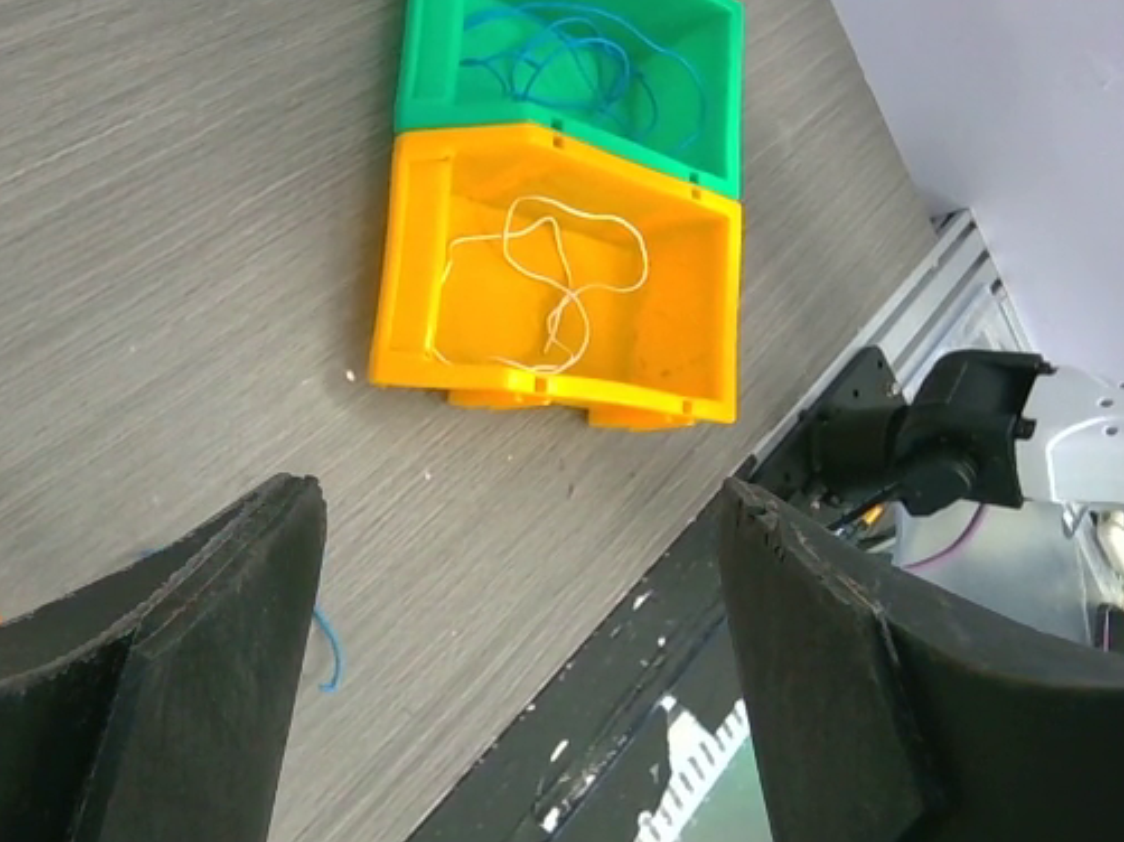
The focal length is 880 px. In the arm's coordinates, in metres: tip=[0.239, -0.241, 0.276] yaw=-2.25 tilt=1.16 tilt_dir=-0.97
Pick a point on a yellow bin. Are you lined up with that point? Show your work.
Yellow bin: at (558, 272)
Going straight down, the gripper lands at: (166, 527)
Offset right in the picture ≈ 0.195 m
Offset up in the picture ≈ 0.144 m
Picture right, in the arm's axes = (cos(yaw), sin(yaw)) = (cos(-2.25), sin(-2.25)) = (-0.628, -0.778)
Picture up, in the arm's axes = (-sin(yaw), cos(yaw)) = (0.778, -0.628)
Move = offset right * picture right + offset up * picture up = 0.195 * (-0.628, -0.778) + 0.144 * (0.778, -0.628) = (-0.010, -0.242) m
Goal = tip + move = (0.239, -0.241) + (-0.010, -0.242) = (0.229, -0.483) m
Distance to move = sqrt((-0.010)^2 + (-0.242)^2) = 0.242 m
Lined up (within 0.02 m)? 0.242 >= 0.02, so no
